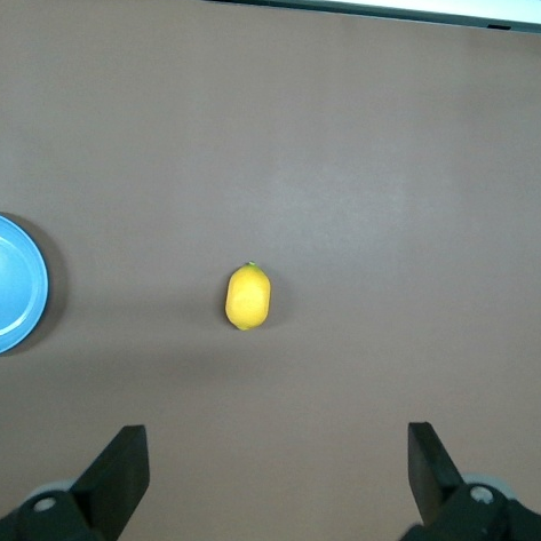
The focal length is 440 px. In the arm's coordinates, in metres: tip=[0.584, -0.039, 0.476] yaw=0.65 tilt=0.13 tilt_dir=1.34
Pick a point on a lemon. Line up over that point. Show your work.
Lemon: at (248, 294)
Spot straight below the gripper: (265, 302)
Offset right in the image ≈ -0.022 m
Offset up in the image ≈ 0.011 m
Image right, in the arm's axes = (cos(yaw), sin(yaw)) = (cos(0.65), sin(0.65)) = (0.796, 0.605)
Image up, in the arm's axes = (-sin(yaw), cos(yaw)) = (-0.605, 0.796)
Move = offset right × image right + offset up × image up = -0.022 × (0.796, 0.605) + 0.011 × (-0.605, 0.796) = (-0.024, -0.005) m
New position = tip + move = (0.584, -0.039) + (-0.024, -0.005) = (0.560, -0.044) m
Length of the move = √((-0.024)² + (-0.005)²) = 0.025 m
Lined up before moving (within 0.02 m)? 0.025 ≥ 0.02, so no
